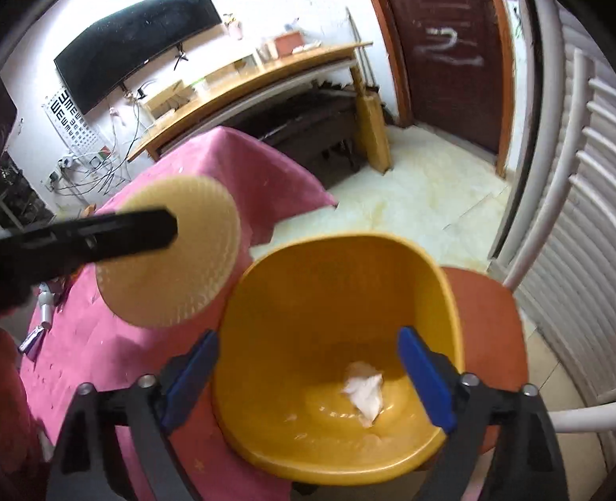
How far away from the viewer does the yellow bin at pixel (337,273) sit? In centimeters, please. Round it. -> 28
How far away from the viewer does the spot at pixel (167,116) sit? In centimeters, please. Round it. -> 104
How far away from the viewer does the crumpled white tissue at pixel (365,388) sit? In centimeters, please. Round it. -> 30
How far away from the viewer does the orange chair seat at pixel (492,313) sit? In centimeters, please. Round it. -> 32
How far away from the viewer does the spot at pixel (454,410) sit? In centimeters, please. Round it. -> 5
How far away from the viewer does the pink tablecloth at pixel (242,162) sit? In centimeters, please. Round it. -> 30
